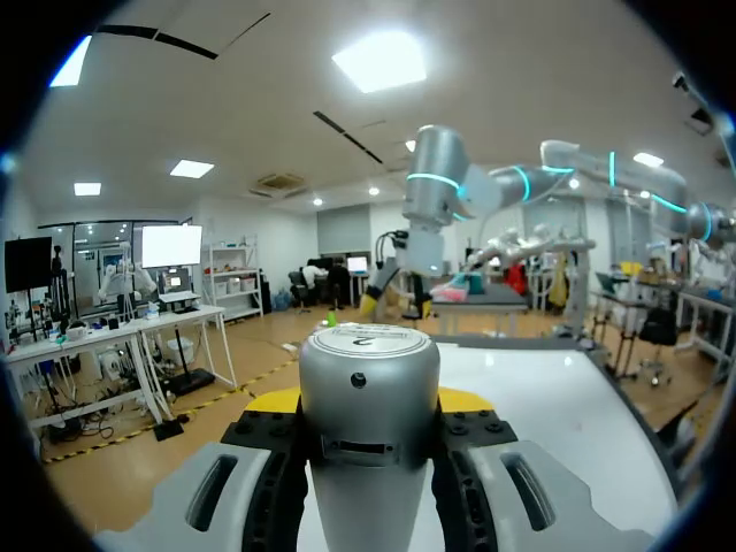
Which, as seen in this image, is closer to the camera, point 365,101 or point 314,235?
point 365,101

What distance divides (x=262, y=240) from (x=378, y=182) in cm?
277.0

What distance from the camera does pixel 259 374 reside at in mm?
2117

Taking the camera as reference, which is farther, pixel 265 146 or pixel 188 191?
pixel 188 191

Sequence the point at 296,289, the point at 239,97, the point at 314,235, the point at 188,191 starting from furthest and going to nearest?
the point at 314,235 > the point at 296,289 > the point at 188,191 > the point at 239,97

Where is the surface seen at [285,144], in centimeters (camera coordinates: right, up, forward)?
(-113.0, 180.4, 261.3)

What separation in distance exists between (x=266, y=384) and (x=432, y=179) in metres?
2.167

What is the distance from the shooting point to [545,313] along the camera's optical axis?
3.644 metres

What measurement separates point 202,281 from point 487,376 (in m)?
4.875

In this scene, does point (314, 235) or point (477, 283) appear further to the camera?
point (314, 235)

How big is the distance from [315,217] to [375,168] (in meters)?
2.696

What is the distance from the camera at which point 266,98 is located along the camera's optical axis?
162.0cm

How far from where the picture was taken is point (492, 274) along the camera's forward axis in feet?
14.526

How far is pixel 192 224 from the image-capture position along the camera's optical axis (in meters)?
3.835

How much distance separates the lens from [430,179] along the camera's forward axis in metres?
0.387

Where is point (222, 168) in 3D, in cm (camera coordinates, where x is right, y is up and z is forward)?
(-230.4, 177.2, 288.4)

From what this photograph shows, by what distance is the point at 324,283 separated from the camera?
550.8 centimetres

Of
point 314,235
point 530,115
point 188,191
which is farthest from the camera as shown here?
point 314,235

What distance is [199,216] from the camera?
369.8 cm

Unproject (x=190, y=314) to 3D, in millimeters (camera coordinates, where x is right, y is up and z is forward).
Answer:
(-1400, -228, 1468)

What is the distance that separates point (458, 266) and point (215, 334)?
464.1 centimetres

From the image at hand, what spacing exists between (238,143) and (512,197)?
10.368 ft

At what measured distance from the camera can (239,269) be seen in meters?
4.329
